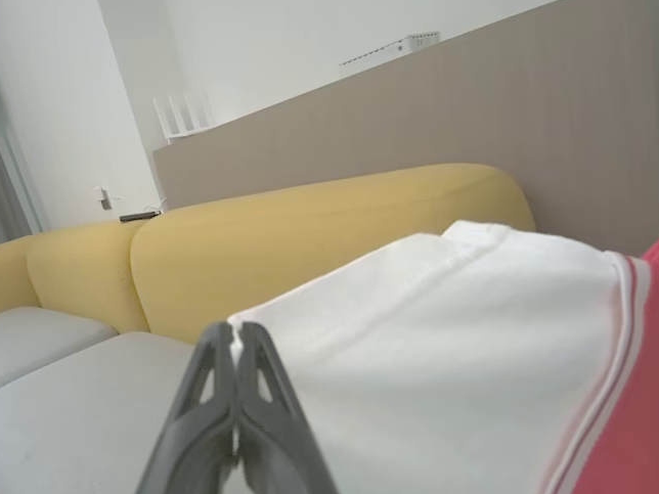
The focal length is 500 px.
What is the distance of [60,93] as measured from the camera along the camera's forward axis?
6.907ft

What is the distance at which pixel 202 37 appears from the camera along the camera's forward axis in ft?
5.88

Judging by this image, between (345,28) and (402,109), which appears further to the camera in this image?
(345,28)

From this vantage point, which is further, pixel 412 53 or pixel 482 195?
pixel 412 53

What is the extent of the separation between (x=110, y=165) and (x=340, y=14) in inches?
44.54

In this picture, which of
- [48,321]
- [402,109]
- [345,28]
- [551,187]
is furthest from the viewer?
[48,321]

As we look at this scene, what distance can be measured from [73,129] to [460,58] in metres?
1.80

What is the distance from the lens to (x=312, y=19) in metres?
1.48

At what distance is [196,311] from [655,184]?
0.99 metres

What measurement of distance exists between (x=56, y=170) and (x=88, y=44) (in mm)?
872

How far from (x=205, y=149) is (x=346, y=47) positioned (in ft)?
1.68

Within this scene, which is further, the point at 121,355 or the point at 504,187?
the point at 121,355

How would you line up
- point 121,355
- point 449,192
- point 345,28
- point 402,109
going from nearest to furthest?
point 449,192 < point 402,109 < point 121,355 < point 345,28

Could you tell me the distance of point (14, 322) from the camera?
6.226 ft

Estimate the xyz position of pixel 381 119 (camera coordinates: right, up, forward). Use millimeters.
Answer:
(104, 273, 1147)

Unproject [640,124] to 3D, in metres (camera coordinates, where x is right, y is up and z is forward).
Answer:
(0.459, 0.181, 0.856)

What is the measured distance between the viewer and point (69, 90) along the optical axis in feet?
6.68

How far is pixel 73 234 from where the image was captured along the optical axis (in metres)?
1.91

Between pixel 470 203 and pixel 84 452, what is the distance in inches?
30.36

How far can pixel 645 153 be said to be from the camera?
86.4 cm

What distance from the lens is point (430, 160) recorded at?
1095 mm

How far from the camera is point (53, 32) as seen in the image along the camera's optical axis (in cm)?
196.9

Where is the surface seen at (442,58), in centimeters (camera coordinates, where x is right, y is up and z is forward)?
(20.4, 34.9, 102.4)
